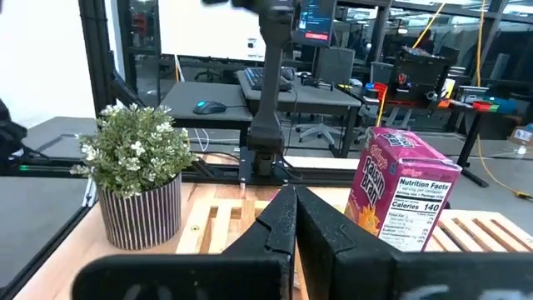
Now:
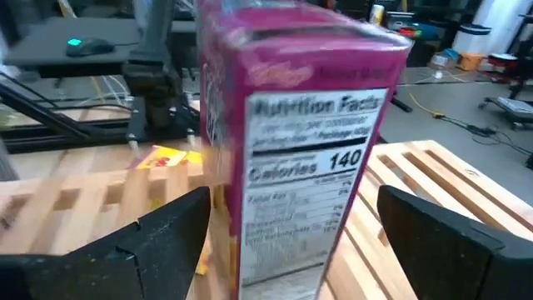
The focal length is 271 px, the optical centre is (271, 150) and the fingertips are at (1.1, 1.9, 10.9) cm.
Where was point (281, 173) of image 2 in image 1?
[404, 205]
